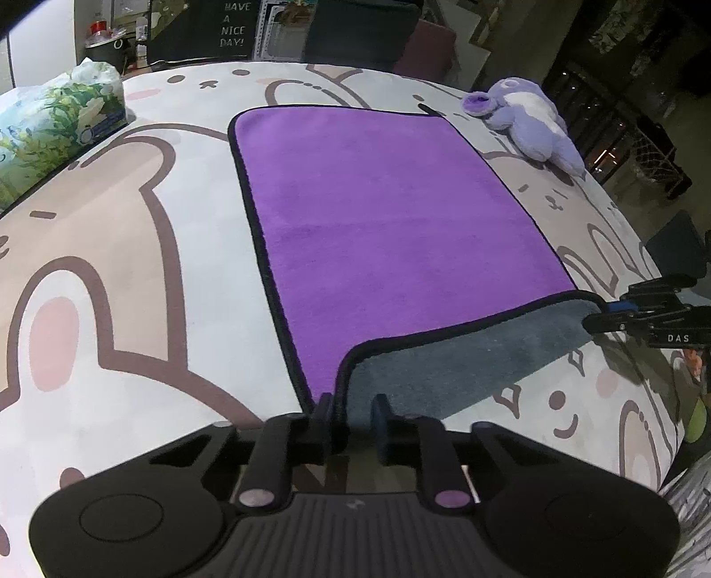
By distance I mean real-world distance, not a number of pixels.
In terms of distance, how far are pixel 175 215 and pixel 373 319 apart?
0.15m

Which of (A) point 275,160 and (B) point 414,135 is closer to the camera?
(A) point 275,160

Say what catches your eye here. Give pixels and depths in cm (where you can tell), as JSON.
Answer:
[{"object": "cover", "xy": [133, 267], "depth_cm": 17.4}, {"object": "purple towel", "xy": [391, 214], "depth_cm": 24.8}, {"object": "green-printed tissue pack", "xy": [53, 134]}, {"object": "purple plush toy", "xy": [529, 125], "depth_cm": 38.1}]

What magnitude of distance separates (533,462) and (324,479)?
0.11 m

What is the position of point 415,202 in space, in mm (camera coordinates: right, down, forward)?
(52, -103, 264)

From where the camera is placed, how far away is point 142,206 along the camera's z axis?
0.640 feet

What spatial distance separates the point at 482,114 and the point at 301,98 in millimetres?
302

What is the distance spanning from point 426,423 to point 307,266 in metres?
0.13

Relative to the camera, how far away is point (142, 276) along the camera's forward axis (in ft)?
0.57

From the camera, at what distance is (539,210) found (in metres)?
0.34

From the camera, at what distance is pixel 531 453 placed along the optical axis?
0.249ft

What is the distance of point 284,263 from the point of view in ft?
0.65

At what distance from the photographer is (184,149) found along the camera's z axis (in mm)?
232

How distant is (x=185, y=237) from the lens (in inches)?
7.61

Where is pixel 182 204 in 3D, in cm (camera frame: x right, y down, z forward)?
(-12.4, -8.7, 20.5)

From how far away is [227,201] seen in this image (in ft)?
0.71

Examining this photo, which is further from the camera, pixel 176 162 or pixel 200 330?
pixel 176 162

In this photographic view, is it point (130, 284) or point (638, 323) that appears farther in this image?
point (638, 323)
